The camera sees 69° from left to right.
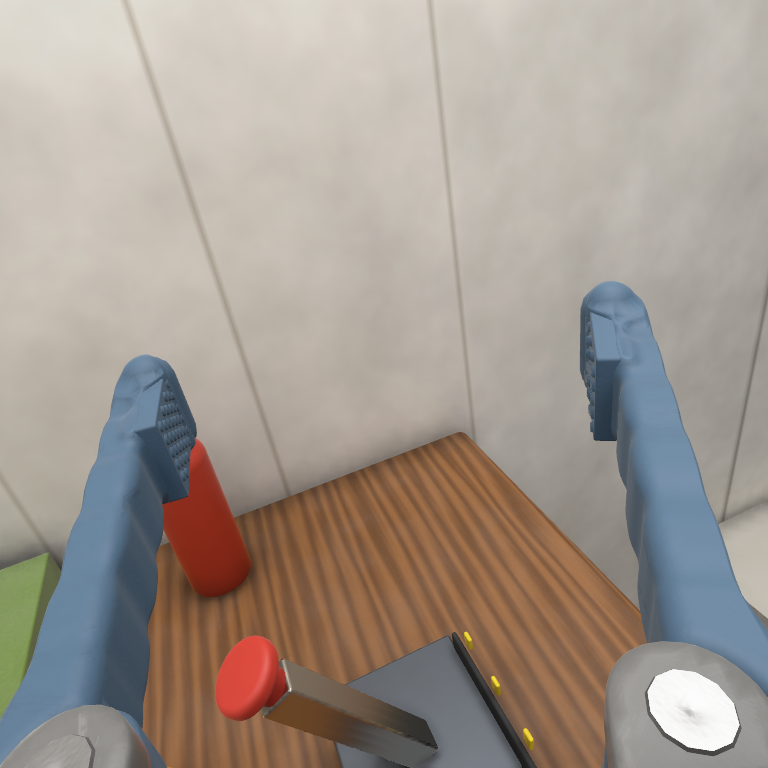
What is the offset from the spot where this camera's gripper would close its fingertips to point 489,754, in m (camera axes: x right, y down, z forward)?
(0.065, 0.229, 0.155)

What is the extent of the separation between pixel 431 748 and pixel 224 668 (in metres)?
0.147

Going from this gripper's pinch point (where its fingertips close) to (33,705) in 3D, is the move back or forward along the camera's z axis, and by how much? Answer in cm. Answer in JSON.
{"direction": "back", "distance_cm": 9.7}

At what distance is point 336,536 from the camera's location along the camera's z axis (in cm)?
59.1

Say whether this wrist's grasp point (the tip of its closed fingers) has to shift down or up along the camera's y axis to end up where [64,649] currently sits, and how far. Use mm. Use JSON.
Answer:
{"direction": "down", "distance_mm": 49}

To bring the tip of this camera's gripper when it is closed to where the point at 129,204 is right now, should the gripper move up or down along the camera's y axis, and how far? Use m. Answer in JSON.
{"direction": "up", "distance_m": 0.146}

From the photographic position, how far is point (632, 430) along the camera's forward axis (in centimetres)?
11.4

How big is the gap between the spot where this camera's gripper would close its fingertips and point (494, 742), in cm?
28.5

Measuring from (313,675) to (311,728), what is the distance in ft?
0.079

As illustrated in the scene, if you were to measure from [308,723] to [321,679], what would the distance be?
0.021m

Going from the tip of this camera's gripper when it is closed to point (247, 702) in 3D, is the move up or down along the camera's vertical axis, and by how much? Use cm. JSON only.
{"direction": "down", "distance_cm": 14.8}

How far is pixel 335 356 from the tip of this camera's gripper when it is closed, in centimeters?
43.0

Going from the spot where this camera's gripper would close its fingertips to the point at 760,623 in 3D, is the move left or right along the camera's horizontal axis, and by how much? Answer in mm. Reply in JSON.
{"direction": "right", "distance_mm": 51}

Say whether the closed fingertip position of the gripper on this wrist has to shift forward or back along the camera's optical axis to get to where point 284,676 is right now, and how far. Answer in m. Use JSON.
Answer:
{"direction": "forward", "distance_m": 0.092}

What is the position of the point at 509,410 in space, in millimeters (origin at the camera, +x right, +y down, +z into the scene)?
(166, 35, 732)

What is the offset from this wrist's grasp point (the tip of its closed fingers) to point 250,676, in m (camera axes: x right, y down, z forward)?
(-0.059, 0.140, 0.077)

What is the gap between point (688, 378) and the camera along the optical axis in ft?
2.753

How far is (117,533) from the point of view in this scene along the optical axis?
11.1cm

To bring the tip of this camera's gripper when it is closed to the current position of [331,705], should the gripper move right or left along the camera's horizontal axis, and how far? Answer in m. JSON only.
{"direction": "left", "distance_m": 0.024}

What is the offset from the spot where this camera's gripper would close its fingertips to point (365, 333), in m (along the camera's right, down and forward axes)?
(-0.018, -0.048, 0.428)
